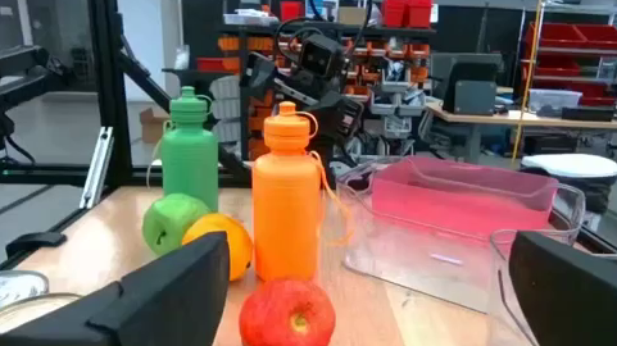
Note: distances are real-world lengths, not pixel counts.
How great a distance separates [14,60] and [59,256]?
46.9cm

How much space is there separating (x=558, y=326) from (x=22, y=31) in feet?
20.398

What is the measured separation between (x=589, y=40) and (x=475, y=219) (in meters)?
4.975

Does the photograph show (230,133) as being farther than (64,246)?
Yes

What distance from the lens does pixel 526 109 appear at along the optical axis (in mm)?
2528

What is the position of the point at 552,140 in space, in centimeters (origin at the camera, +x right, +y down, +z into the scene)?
(196.8, -26.3, 318.7)

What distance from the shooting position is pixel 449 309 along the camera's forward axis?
416mm

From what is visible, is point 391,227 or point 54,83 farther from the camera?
point 54,83

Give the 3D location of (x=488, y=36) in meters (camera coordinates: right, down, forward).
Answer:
(2.076, -1.575, 4.603)

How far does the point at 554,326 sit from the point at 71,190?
887mm

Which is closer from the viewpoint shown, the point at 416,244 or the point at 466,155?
the point at 416,244

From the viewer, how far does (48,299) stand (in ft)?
1.147

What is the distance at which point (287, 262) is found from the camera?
0.426 metres

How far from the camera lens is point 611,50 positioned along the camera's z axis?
425.0cm

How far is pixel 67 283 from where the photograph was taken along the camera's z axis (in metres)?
0.452

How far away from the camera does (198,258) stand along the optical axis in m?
0.086

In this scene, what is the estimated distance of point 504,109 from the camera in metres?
2.539
